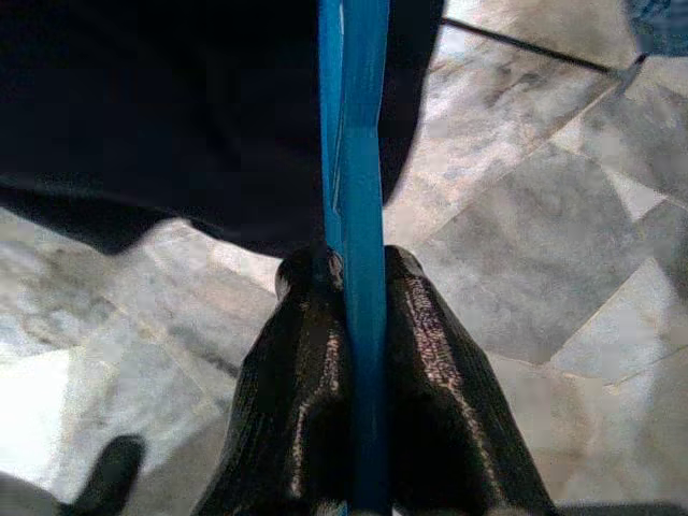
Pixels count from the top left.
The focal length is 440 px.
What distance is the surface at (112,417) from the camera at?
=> 68.5 centimetres
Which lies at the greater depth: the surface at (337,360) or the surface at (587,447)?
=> The surface at (587,447)
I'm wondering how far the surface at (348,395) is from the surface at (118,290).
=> 82.9 centimetres
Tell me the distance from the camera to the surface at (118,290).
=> 78.1 centimetres
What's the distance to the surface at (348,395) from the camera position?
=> 6.1 centimetres
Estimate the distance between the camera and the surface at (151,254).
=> 81.5 centimetres
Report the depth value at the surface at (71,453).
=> 66.4 centimetres
